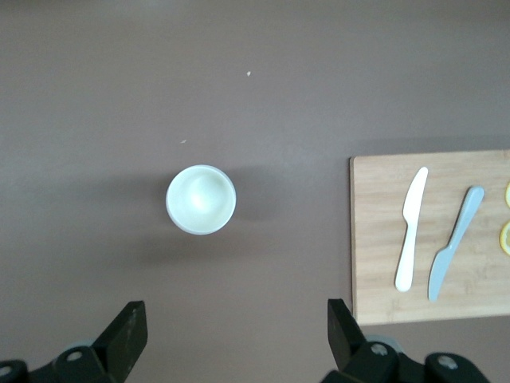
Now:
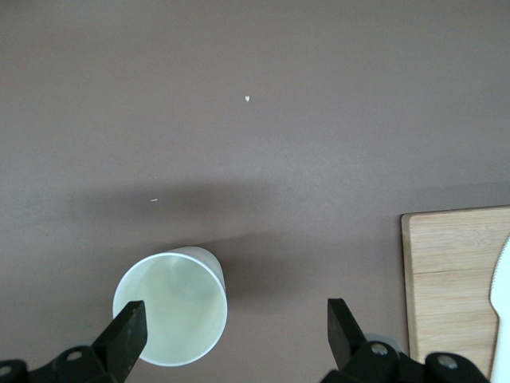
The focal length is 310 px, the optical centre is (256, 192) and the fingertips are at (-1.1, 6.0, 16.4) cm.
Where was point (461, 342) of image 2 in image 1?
[383, 241]
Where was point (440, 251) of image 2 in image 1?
[373, 181]
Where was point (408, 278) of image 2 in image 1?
[352, 199]
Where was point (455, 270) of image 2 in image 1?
[382, 193]
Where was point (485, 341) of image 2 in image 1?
[398, 240]
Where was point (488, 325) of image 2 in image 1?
[400, 229]
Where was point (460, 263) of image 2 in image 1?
[385, 189]
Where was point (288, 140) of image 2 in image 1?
[275, 103]
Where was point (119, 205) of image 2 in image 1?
[159, 144]
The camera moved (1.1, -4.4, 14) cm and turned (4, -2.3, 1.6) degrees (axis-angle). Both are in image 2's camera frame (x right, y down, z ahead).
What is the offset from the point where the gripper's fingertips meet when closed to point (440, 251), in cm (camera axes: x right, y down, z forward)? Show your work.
Match in image 1: (373, 181)
Lens distortion: small
With the camera's turn undone = (373, 181) rotated by (-4, 2.3, -1.6) degrees = (387, 199)
Disparity in x = 387 - 440 = -53 px
Pixels from centre = 387 - 256 = 131 px
Depth = (focal length · move right - pixels from centre · move ahead) / disparity = (310 · 1.1 - 131 · 14) / (-53) = (341 - 1834) / (-53) = -1493 / (-53) = 28.2 cm
Right of the camera = (x - centre x) · depth / focal length = (440 - 256) · 28.2 / 310 = 16.7 cm
Down from the camera = (y - centre y) · depth / focal length = (251 - 192) · 28.2 / 310 = 5.4 cm
From the fingertips = (right, down, depth) - fingertips = (16.7, 5.4, 28.2) - (-1.1, 6.0, 16.4) = (17.8, -0.6, 11.8) cm
If I closed now, would that point be between the fingertips? no
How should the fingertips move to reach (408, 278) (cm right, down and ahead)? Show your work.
Match in image 1: (352, 199)
Lens distortion: small
With the camera's turn undone = (352, 199) rotated by (-4, 2.3, -1.6) degrees = (367, 218)
Disparity in y = 218 - 278 = -60 px
Pixels from centre = 218 - 192 = 26 px
Depth = (focal length · move down - pixels from centre · move ahead) / disparity = (310 · (-4.4) - 26 · 14) / (-60) = (-1364 - 364) / (-60) = -1728 / (-60) = 28.8 cm
Right of the camera ≈ 14.2 cm
Down from the camera ≈ 8.1 cm
From the fingertips = (right, down, depth) - fingertips = (14.2, 8.1, 28.8) - (-1.1, 6.0, 16.4) = (15.3, 2.1, 12.4) cm
If I closed now, would that point be between the fingertips? no
